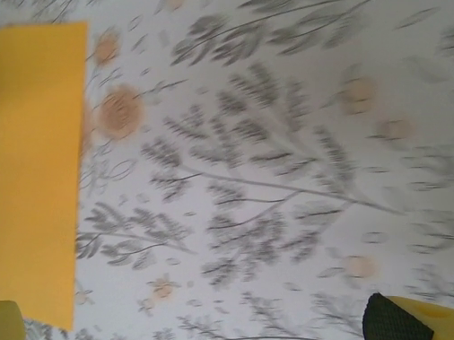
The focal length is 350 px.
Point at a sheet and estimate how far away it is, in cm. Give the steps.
Location: (32, 172)
Edges: (29, 317), (37, 25)
Span in pixels = √((37 − 29)² + (317 − 25)²) = 292 px
Real span ≈ 19.7 cm
Distance from the camera = focal length × real span ÷ span in pixels = 350 × 19.7 ÷ 292 = 23.6 cm
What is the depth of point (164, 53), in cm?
17.8
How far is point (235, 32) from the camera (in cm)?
15.9
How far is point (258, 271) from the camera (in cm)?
15.9
